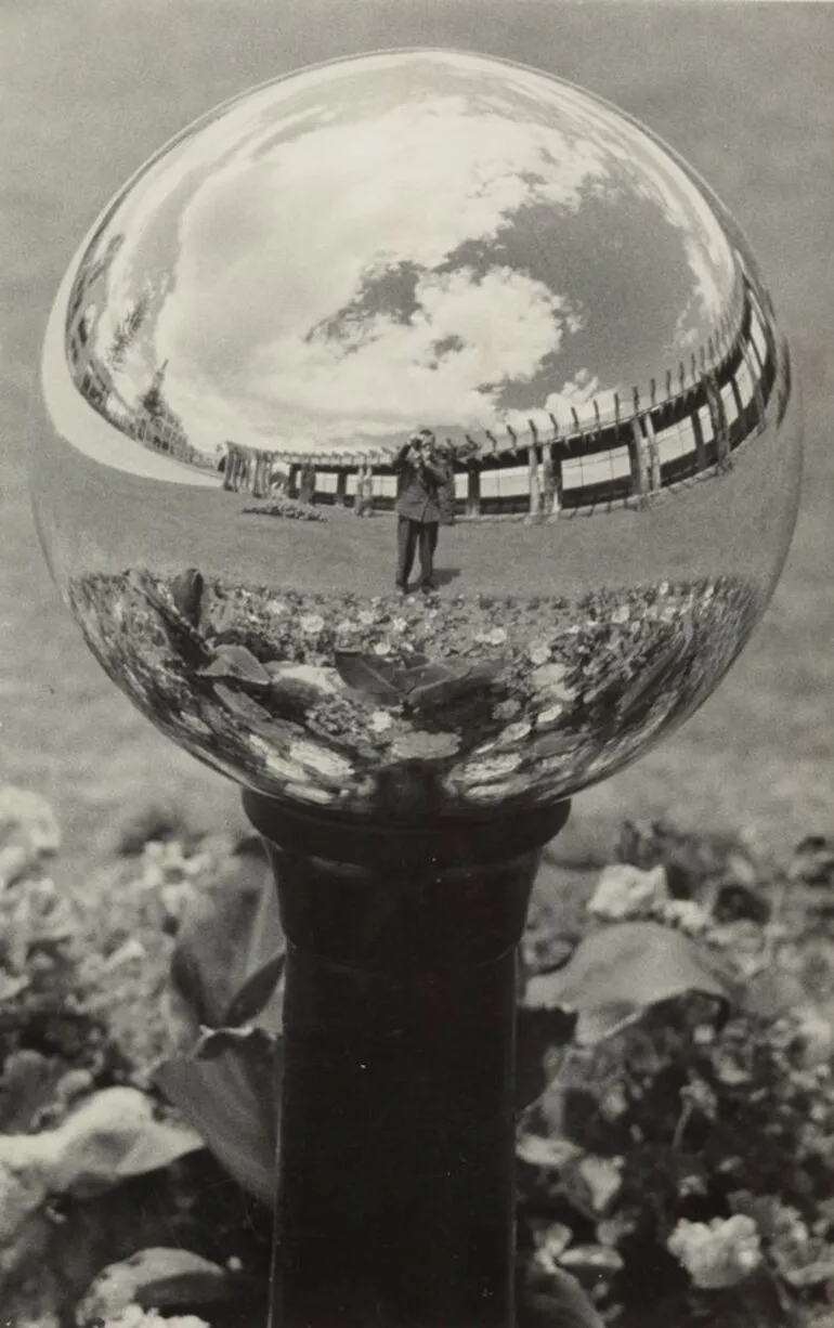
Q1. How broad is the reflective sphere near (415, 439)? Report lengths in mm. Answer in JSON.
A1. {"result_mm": 300}

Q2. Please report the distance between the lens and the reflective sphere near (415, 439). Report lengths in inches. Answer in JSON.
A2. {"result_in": 40.7}

